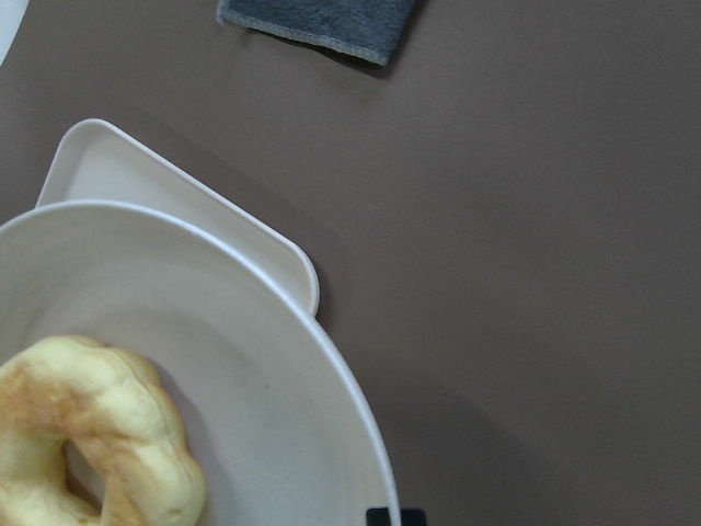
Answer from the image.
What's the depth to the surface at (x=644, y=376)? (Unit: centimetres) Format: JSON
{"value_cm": 24.3}
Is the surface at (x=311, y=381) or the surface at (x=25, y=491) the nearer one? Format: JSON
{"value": "surface at (x=311, y=381)"}
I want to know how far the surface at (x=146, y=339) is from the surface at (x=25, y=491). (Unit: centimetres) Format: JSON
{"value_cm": 7.2}
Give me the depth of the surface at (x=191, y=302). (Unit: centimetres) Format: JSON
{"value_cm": 17.9}
